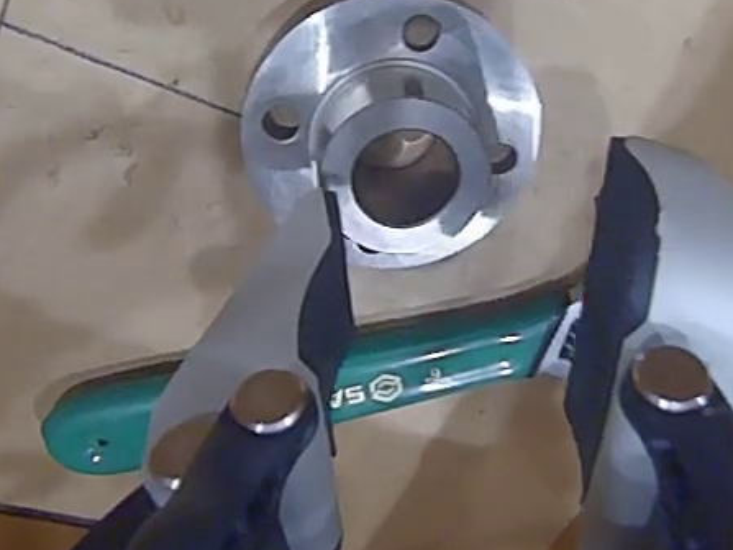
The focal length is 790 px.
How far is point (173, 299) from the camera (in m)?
0.164
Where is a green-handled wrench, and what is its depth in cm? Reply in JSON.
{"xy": [418, 357], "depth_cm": 17.3}
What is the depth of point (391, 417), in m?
0.191
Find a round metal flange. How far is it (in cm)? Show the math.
Position in the image: (389, 97)
Edges: (268, 49), (515, 195)
Apparent span = √((515 − 268)² + (195 − 49)²) = 287 px
Actual span ≈ 5.4 cm
Depth = focal length × actual span ÷ apparent span = 790 × 5.4 ÷ 287 = 14.9 cm
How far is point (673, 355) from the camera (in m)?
0.090
